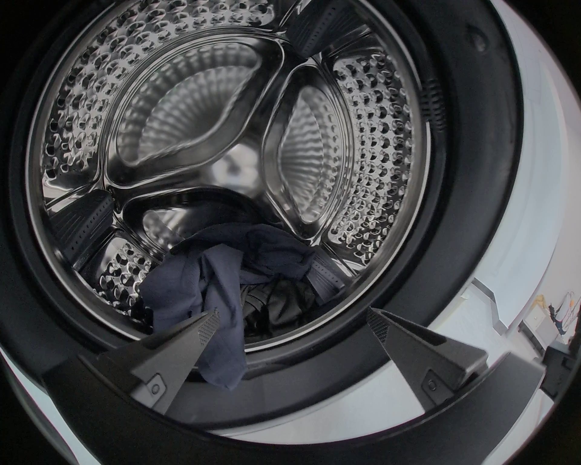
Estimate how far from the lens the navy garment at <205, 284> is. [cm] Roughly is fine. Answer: 16 cm or so.
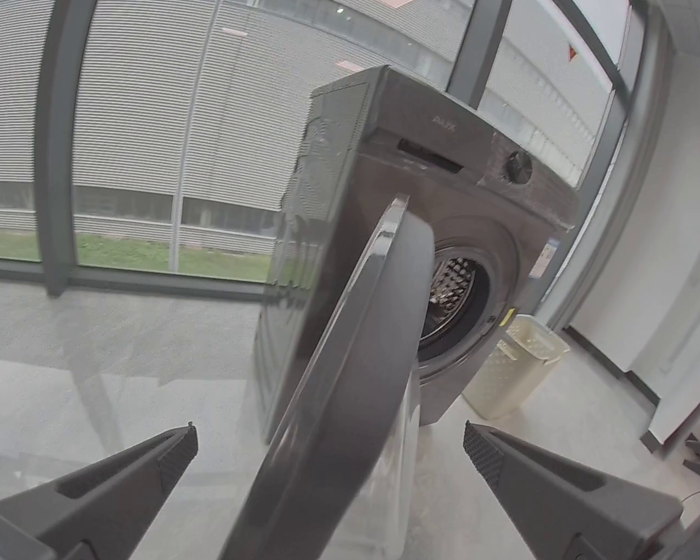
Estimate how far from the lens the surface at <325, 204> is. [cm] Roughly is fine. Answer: 43 cm or so.
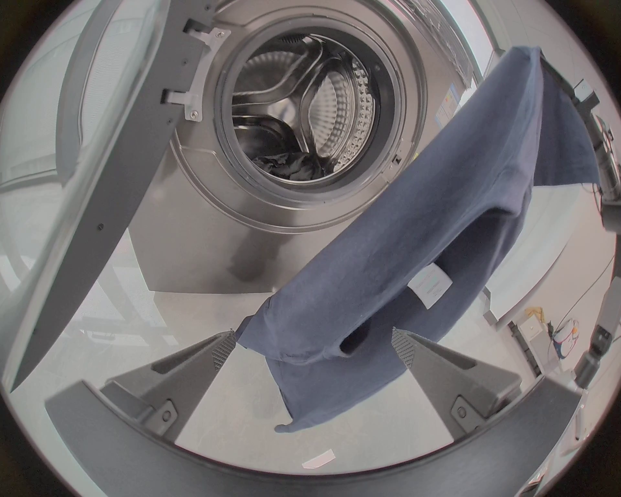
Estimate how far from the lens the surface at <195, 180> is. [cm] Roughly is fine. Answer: 22 cm or so.
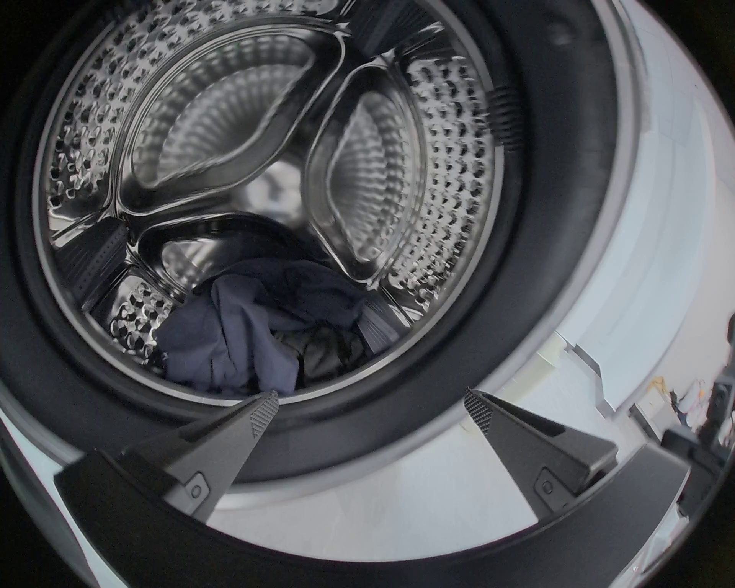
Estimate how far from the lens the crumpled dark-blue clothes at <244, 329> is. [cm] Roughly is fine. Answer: 18 cm or so.
